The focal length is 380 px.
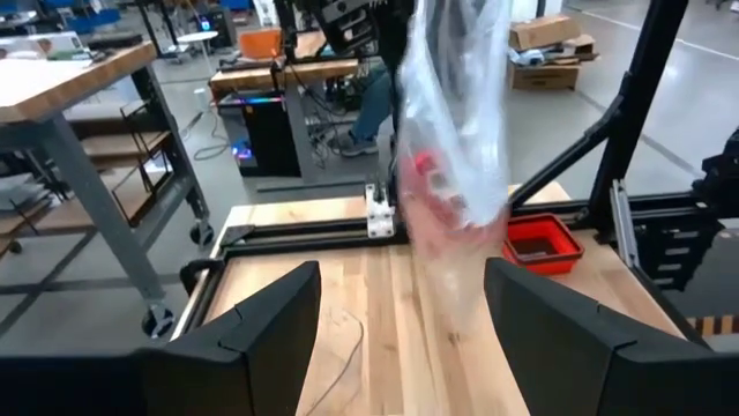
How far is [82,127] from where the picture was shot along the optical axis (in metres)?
1.71

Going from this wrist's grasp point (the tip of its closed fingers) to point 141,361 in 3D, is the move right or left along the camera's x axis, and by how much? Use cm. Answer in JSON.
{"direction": "left", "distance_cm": 3.2}

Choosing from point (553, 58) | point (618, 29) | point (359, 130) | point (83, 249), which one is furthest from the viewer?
point (618, 29)

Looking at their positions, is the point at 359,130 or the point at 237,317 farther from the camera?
the point at 359,130

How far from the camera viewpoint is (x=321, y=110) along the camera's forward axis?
2944 millimetres

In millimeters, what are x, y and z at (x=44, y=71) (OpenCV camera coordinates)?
(-1097, -470, 1239)

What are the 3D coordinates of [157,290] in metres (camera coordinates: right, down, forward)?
(-0.881, 0.325, 1.525)

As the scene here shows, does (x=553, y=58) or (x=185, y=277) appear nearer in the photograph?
(x=185, y=277)

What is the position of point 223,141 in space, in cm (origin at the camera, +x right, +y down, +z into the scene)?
(-130.1, -61.1, 326.3)

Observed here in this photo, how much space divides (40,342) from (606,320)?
223.5 cm

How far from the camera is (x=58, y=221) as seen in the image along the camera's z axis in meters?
1.58

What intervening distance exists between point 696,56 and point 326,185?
14.369 feet

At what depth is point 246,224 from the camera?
0.82m

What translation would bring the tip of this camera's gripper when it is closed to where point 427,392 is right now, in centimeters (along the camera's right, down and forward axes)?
(6.3, 22.0, 38.2)

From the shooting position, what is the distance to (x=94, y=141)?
5.563 feet

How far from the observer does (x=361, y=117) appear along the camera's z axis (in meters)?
2.66

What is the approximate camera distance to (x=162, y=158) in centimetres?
177.1

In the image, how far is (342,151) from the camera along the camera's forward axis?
9.414 ft

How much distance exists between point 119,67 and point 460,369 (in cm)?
156.4

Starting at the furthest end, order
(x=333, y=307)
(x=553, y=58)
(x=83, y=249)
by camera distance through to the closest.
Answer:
1. (x=553, y=58)
2. (x=83, y=249)
3. (x=333, y=307)

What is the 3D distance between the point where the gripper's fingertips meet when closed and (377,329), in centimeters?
49.8

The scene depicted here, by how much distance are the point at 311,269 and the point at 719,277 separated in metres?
1.01

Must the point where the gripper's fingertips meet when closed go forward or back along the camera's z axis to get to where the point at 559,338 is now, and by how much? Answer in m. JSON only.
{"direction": "back", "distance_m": 0.039}

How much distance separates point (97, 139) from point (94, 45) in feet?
1.40

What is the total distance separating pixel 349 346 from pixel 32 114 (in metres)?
1.10

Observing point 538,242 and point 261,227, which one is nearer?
point 538,242

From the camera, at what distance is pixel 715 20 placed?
15.615 ft
